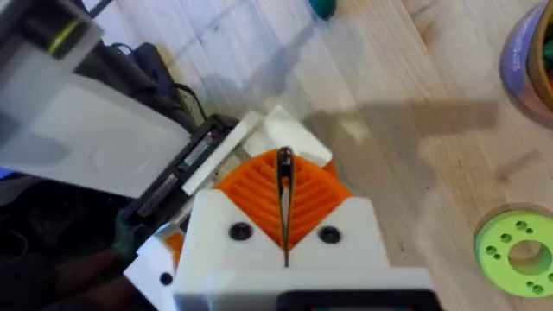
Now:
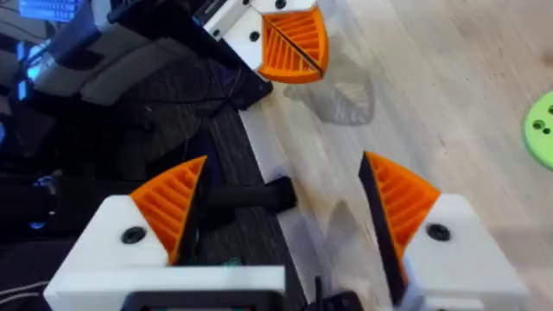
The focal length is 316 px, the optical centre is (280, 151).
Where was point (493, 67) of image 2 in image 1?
[452, 179]
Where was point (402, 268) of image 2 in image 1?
on the gripper
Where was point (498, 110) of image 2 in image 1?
[454, 222]
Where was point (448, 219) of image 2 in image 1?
on the gripper
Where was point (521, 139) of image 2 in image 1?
[473, 253]
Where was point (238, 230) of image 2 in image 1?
hidden
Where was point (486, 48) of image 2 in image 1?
[446, 157]
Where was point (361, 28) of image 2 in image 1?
[316, 111]
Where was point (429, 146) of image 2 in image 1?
[388, 250]
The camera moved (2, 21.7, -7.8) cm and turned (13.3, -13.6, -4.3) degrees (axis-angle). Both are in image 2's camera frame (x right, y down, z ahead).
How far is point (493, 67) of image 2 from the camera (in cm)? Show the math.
Same point in image 1: (452, 179)
Lens distortion: small
Corrected for the turn = (452, 179) rotated by (-13.3, 13.6, 4.3) degrees = (575, 289)
Disparity in y = 289 - 67 = 222 px
Pixels from centre = 289 - 151 = 138 px
Depth = (focal length * move down - pixels from centre * move ahead) / disparity = (316 * 21.7 - 138 * (-7.8)) / 222 = (6857.2 - (-1076.4)) / 222 = 7933.6 / 222 = 35.7 cm
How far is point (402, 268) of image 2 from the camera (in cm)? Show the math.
Same point in image 1: it moves with the camera, so can't triangulate
Depth: about 10.9 cm
